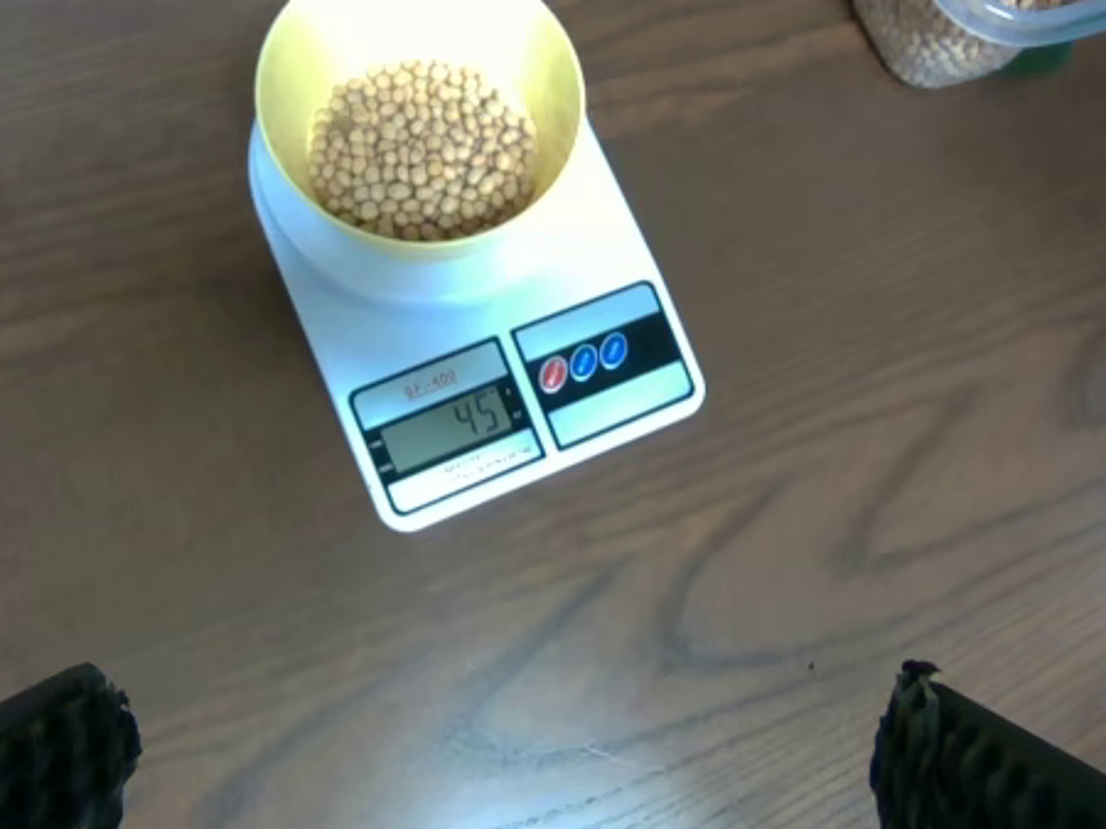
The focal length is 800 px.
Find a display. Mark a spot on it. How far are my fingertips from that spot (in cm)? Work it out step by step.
Where the fingertips would meet: pixel (504, 727), depth ~ 9.5 cm
Display: pixel (470, 419), depth ~ 33.1 cm
Forward = object depth - fingertip depth = 33.1 - 9.5 = 23.6 cm
Right of the fingertips ~ -1.7 cm
Down from the fingertips ~ -4.4 cm
Total distance = sqrt(forward**2 + right**2 + down**2) = sqrt(23.6**2 + (-1.7)**2 + (-4.4)**2) = 24.1 cm
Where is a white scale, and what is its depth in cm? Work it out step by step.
Pixel: (502, 355)
Edge pixels: (311, 338), (627, 209)
Span in the image = sqrt((627 - 311)**2 + (338 - 209)**2) = 341 px
Actual span ~ 14.8 cm
Depth = focal length * actual span / span in the image = 800 * 14.8 / 341 = 34.7 cm
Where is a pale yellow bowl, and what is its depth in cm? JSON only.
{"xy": [541, 75], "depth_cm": 31.3}
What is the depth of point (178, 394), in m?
0.339
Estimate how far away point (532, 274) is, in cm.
33.9
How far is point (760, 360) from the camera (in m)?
0.371
